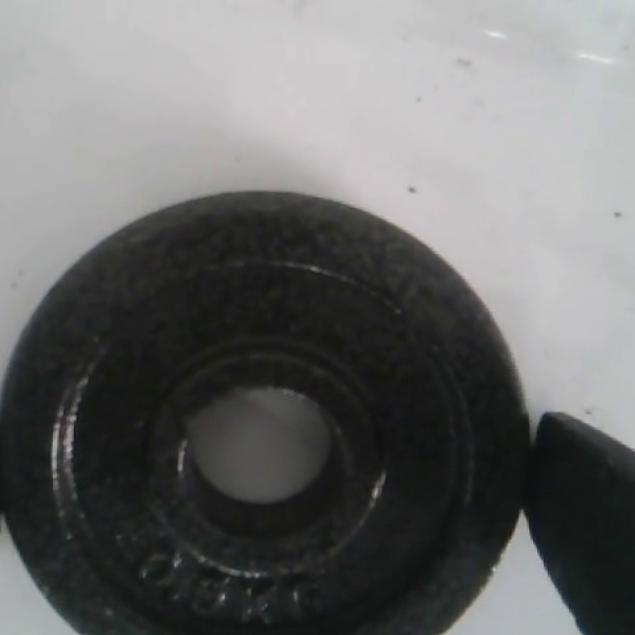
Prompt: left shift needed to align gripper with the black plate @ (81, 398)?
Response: Yes

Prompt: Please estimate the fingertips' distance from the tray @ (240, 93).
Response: 6.7 centimetres

